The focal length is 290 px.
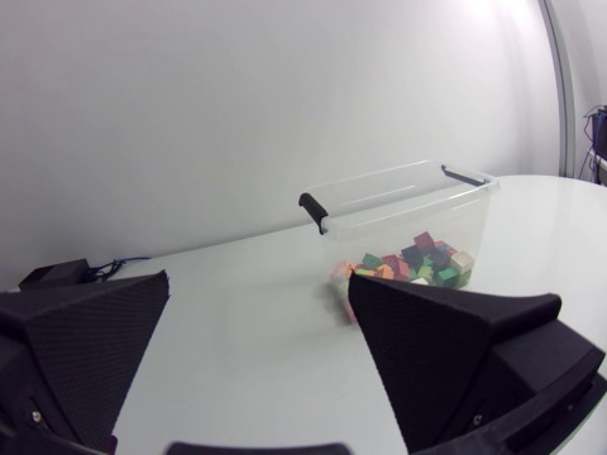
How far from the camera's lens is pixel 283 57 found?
0.63 metres

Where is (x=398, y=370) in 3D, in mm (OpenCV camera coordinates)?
(32, 46, 81)

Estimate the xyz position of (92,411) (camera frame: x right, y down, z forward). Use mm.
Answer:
(-52, 51, 49)

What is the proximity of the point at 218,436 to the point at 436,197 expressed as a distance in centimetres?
51.7

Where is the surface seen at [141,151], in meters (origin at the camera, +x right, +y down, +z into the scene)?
(-0.414, -0.195, 0.632)

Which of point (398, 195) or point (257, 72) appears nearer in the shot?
point (398, 195)

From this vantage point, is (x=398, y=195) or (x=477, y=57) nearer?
(x=398, y=195)

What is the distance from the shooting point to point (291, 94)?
0.67 meters

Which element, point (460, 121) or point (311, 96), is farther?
point (460, 121)

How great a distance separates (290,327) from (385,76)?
0.68 metres

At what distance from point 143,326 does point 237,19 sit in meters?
0.74

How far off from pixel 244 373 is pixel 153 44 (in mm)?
742

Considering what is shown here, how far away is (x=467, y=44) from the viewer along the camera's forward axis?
706 mm

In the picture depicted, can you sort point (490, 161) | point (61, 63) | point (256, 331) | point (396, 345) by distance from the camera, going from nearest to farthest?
point (396, 345) → point (256, 331) → point (61, 63) → point (490, 161)

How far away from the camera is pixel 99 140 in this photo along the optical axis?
1.940 feet

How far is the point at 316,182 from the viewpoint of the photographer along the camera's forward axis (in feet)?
2.52

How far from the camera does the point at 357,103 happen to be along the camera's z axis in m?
0.71

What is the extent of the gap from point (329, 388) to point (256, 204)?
21.16 inches

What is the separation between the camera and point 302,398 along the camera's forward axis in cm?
30.5

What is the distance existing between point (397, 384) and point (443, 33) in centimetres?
98.2

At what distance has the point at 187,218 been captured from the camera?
0.73 meters

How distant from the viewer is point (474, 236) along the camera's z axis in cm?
38.8

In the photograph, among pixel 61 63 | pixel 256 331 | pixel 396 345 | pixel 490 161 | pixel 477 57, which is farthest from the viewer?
pixel 490 161
